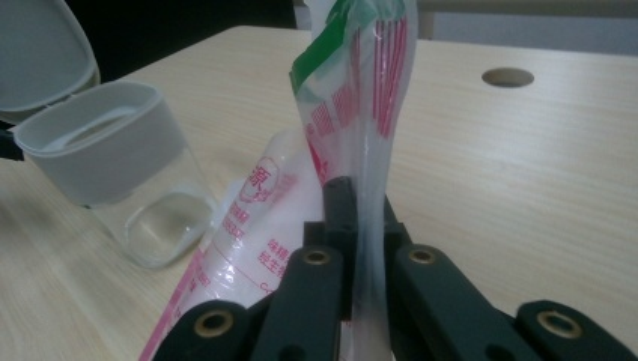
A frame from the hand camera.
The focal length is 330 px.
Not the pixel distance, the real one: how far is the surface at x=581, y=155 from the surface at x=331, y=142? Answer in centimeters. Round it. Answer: Around 22 centimeters.
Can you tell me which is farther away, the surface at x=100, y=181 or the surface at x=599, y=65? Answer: The surface at x=599, y=65.
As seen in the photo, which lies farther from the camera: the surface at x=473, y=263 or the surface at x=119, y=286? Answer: The surface at x=119, y=286.
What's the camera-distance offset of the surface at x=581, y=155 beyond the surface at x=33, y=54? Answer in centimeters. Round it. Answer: Around 4 centimeters.
